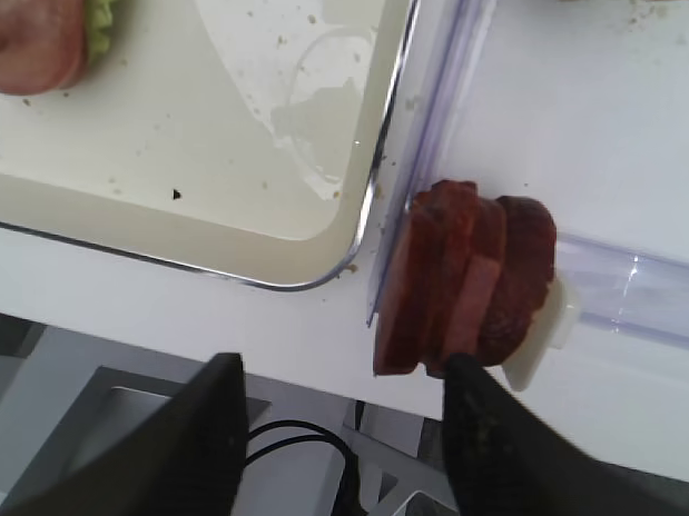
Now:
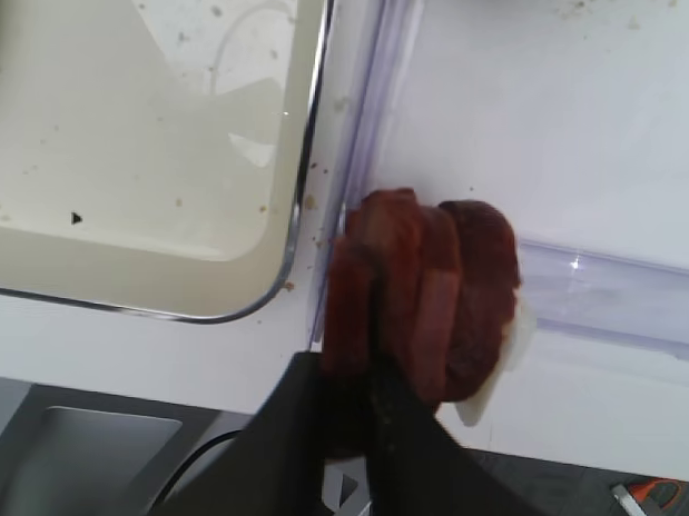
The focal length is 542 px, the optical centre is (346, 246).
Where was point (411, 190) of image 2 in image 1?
[473, 184]
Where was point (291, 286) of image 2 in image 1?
[354, 268]
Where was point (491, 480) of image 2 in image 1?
on the gripper
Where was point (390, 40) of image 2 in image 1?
[460, 48]
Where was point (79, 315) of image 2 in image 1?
[168, 282]
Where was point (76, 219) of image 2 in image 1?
[176, 195]
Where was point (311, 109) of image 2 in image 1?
[388, 105]
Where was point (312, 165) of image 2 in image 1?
[383, 156]
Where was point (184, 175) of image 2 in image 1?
[270, 160]
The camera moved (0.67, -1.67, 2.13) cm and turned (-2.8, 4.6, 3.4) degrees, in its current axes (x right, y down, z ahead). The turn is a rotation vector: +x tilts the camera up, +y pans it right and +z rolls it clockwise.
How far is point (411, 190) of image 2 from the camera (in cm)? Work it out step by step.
Same point in image 1: (473, 184)
Lens distortion: small
Without the rotation = (473, 184) rotated by (2.8, -4.6, -3.4) degrees = (424, 152)
Shift in y = 152 - 190 = -38 px
Pixels from centre = 152 - 246 = -94 px
Depth = (focal length * move down - pixels from centre * move ahead) / shift = (542 * (-1.67) - (-94) * 2.13) / (-38) = (-905.14 - (-200.22)) / (-38) = -704.92 / (-38) = 18.6 cm
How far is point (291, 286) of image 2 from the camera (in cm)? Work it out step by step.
Same point in image 1: (354, 268)
Lens distortion: small
Without the rotation = (354, 268) rotated by (2.8, -4.6, -3.4) degrees = (311, 242)
Shift in y = 242 - 286 = -44 px
Pixels from centre = 242 - 246 = -4 px
Depth = (focal length * move down - pixels from centre * move ahead) / shift = (542 * (-1.67) - (-4) * 2.13) / (-44) = (-905.14 - (-8.52)) / (-44) = -896.62 / (-44) = 20.4 cm
